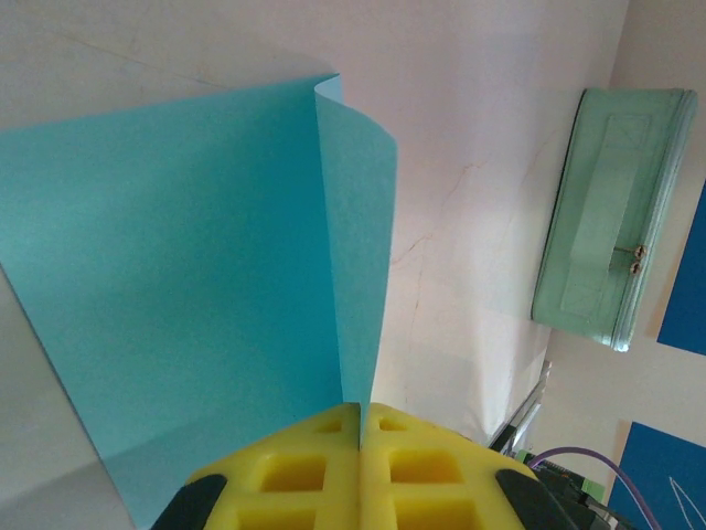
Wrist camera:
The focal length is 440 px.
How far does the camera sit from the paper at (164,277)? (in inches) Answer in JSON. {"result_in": 4.0}
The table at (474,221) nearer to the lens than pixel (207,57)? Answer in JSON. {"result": false}
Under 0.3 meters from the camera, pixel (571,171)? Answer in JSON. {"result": false}
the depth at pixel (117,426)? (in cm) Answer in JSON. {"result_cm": 10.1}
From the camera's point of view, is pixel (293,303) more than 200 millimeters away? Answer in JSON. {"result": false}
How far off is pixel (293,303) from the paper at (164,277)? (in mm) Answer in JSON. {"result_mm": 48}
